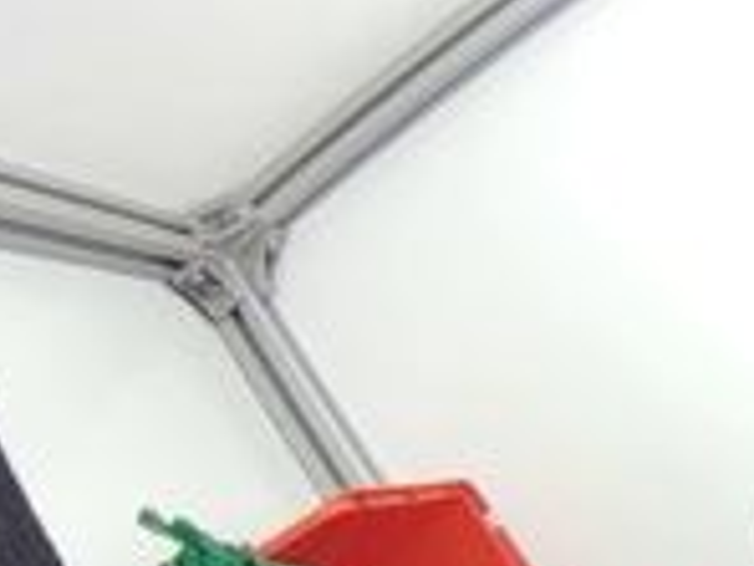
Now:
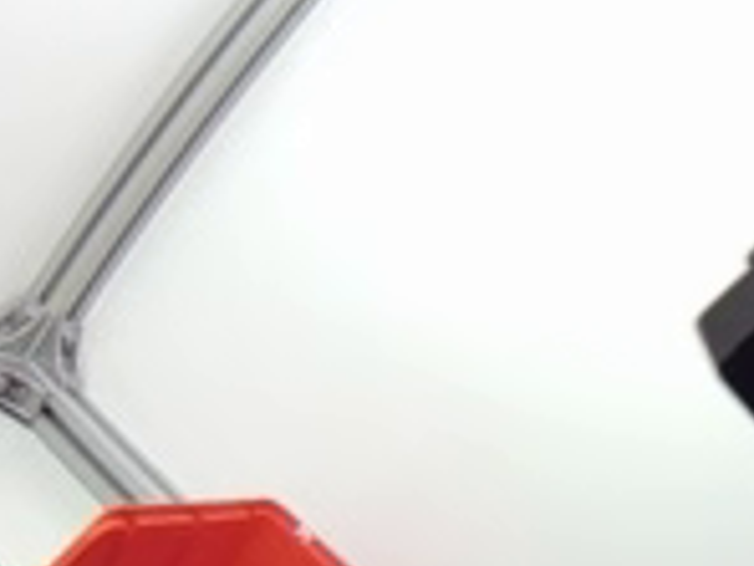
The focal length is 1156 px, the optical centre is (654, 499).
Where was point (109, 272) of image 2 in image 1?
[333, 189]
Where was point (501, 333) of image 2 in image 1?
[712, 364]
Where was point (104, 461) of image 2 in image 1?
[284, 379]
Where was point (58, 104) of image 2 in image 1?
[327, 22]
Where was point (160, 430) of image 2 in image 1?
[347, 359]
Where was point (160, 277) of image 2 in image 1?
[379, 210]
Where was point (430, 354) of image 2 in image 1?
[637, 364]
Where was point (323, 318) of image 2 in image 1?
[539, 299]
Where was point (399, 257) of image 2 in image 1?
[630, 262]
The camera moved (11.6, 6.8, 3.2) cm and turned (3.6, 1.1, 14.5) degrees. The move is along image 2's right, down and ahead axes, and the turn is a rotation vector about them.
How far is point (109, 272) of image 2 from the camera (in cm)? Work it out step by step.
Same point in image 1: (333, 189)
Lens distortion: too large to triangulate
Depth by eye ≈ 85.9 cm
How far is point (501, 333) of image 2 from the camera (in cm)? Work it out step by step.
Same point in image 1: (712, 364)
Lens distortion: small
Without the rotation = (712, 364) rotated by (-3.6, -1.1, -14.5) degrees = (663, 429)
Parallax in x = 663 - 501 = 162 px
Pixels from centre = 663 - 654 = 9 px
Depth = (focal length · move right - pixels from centre · move ahead) / parallax = (1156 · 11.6 - 9 · 3.2) / 162 = (13409.6 - 28.8) / 162 = 13380.8 / 162 = 82.6 cm
